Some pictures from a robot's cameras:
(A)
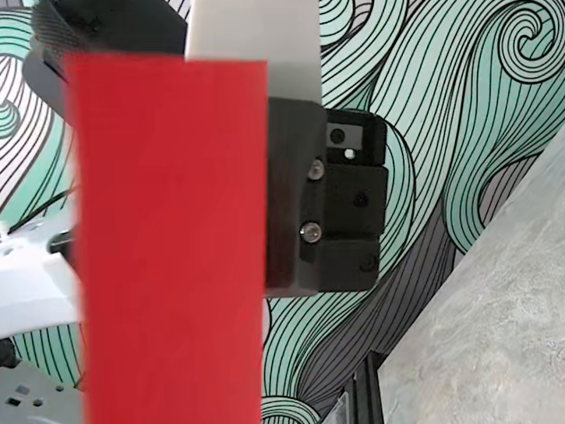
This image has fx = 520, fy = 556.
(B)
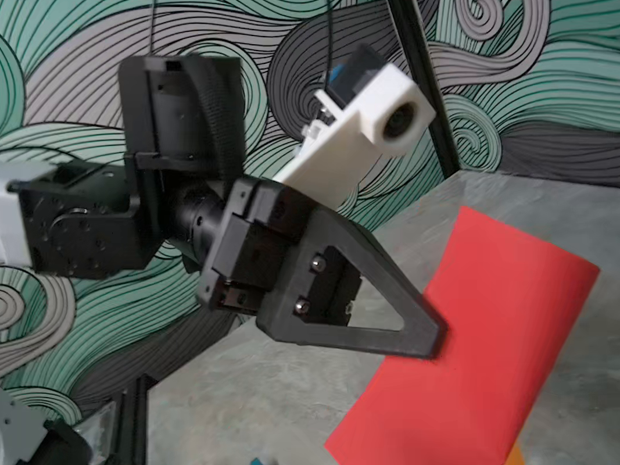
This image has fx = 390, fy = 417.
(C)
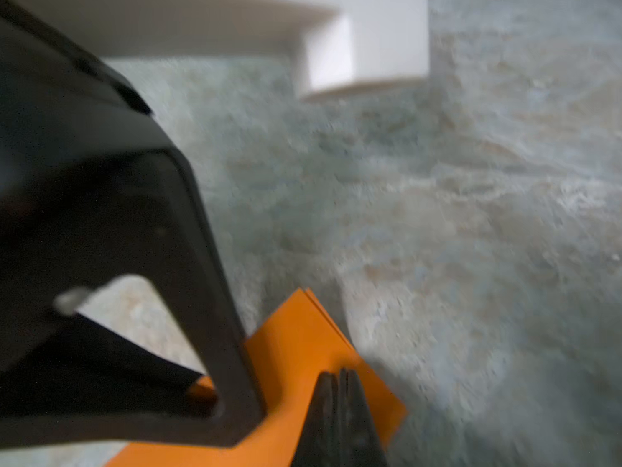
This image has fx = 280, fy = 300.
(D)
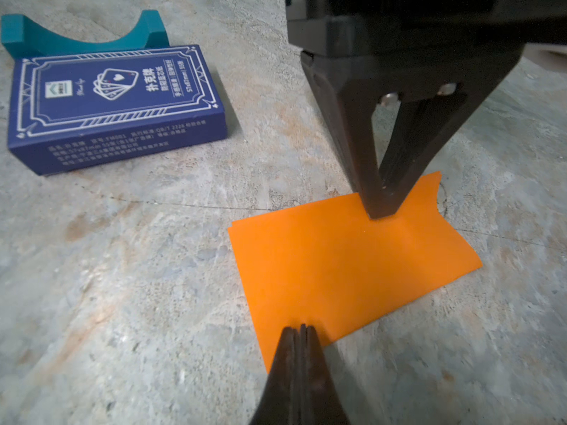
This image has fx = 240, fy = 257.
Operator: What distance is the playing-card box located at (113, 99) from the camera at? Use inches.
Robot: 4.8
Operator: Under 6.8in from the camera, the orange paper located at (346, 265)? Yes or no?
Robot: Yes.
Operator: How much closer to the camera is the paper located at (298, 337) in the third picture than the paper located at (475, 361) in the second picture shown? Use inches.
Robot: 1.7
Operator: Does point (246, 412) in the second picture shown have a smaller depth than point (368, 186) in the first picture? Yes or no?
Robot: No.
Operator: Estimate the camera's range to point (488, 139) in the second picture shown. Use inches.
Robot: 28.1
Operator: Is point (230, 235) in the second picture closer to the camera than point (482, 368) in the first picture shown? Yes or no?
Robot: Yes.
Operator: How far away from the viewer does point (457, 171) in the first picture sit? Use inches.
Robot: 27.9
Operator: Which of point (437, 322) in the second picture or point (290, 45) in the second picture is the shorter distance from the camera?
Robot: point (437, 322) in the second picture
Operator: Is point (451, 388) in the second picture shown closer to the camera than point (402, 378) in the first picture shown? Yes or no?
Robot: Yes.
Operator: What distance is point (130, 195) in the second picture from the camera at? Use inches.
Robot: 9.4
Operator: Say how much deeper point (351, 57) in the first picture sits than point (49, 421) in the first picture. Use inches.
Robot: 9.0
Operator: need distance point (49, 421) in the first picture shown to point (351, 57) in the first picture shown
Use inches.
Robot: 18.8
